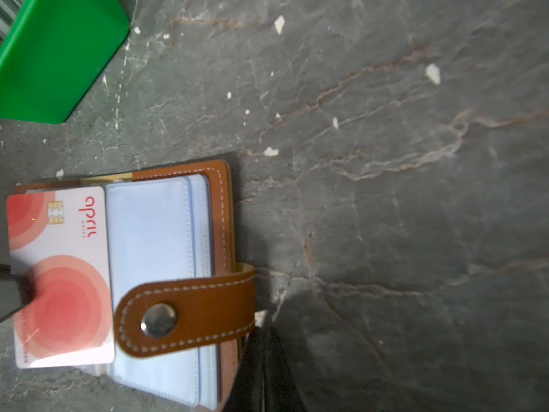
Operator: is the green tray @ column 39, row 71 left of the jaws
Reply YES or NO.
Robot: YES.
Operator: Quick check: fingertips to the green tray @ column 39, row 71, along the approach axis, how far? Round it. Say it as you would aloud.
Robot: Seven centimetres.
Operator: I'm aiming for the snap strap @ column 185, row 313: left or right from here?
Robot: Left.
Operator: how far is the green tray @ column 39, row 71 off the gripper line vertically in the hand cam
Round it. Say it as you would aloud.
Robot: Up by nine centimetres.
